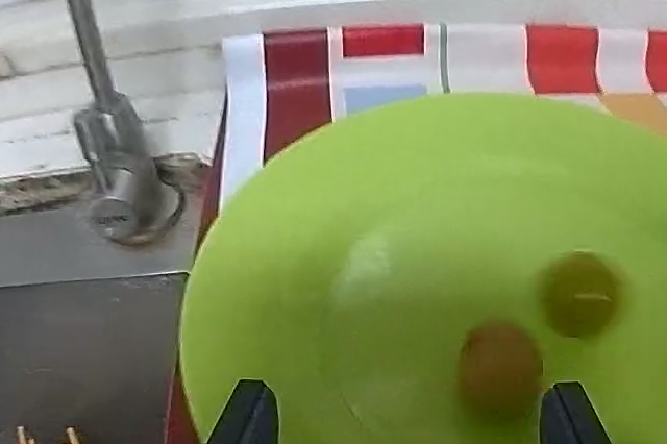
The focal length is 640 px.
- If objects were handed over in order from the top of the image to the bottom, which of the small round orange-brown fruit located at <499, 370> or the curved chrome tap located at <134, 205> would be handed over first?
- the curved chrome tap
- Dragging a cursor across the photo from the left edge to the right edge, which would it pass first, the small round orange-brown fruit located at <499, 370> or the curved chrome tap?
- the curved chrome tap
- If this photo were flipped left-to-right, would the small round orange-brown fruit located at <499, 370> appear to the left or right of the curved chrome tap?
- left
